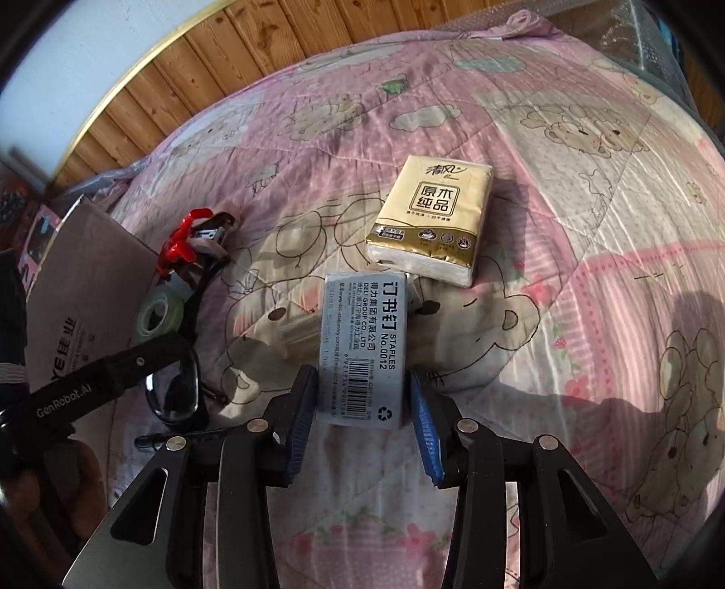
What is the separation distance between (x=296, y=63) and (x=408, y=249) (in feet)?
1.689

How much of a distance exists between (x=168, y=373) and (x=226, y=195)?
17.8 cm

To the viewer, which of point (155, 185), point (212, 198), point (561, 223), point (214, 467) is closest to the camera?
point (214, 467)

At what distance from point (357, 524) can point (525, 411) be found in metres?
0.094

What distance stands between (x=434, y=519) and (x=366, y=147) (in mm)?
255

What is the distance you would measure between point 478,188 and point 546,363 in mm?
95

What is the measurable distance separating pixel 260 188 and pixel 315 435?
0.210 meters

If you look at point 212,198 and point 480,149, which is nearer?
point 480,149

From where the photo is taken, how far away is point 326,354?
117mm

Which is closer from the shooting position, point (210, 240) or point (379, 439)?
point (379, 439)

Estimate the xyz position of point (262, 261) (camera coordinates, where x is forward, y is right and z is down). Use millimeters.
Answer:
(187, -68, -27)

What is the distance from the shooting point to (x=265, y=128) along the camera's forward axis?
0.972ft

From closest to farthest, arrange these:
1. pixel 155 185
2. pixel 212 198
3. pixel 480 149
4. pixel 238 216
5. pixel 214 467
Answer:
pixel 214 467, pixel 480 149, pixel 238 216, pixel 212 198, pixel 155 185

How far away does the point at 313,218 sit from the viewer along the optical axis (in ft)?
0.618

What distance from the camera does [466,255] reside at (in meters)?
0.118

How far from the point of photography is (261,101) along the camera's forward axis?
14.56 inches

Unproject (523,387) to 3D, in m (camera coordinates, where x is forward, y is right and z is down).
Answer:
(0.107, 0.075, 0.039)

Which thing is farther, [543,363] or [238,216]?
[238,216]

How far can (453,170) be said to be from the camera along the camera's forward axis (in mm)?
140

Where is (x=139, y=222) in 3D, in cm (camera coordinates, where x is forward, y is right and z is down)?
(32.5, -34.3, -12.2)

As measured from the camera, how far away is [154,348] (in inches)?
5.41

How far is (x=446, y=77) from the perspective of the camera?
24.2 centimetres

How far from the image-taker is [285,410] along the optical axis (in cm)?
8.6
